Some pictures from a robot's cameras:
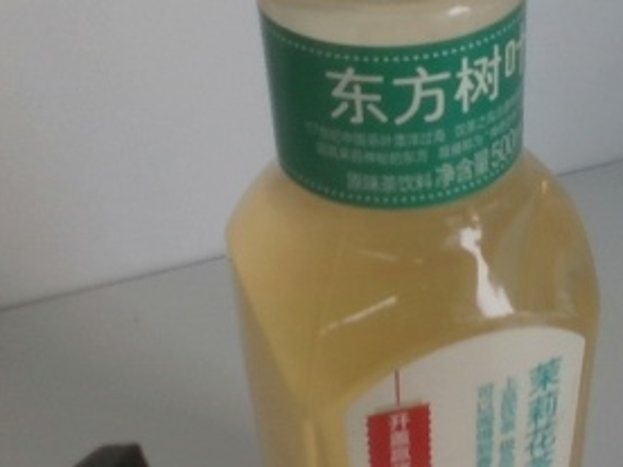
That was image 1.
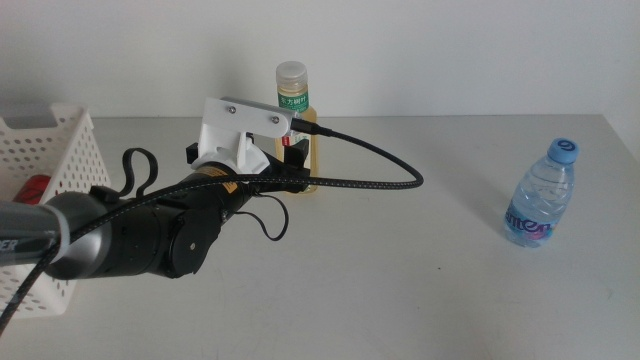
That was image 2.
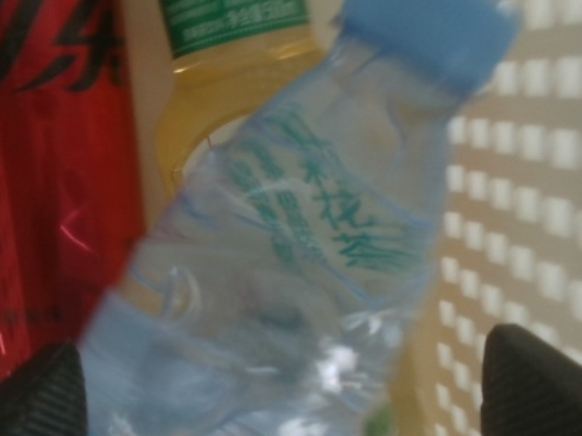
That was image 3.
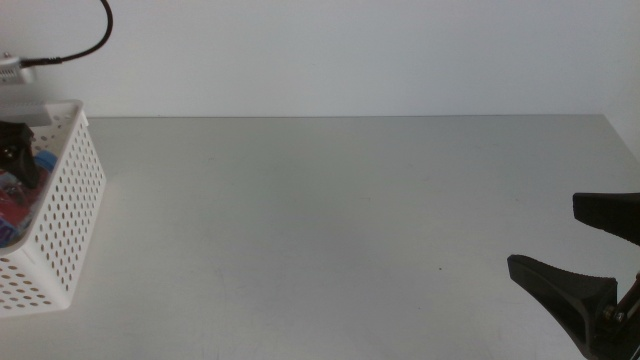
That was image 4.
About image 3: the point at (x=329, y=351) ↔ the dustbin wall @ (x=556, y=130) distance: 112 millimetres
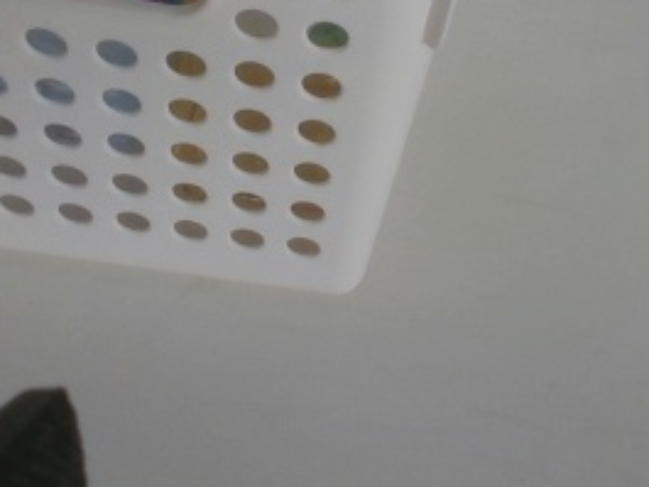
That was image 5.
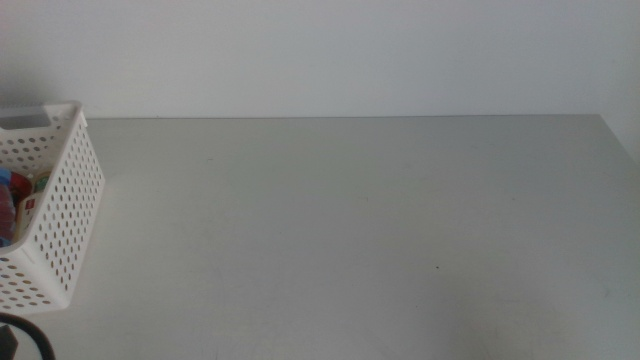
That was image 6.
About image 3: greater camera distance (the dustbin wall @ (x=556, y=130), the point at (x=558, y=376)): the dustbin wall @ (x=556, y=130)
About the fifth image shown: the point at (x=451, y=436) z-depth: 292 millimetres
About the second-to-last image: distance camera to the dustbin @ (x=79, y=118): 258 millimetres
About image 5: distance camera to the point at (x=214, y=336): 304 millimetres
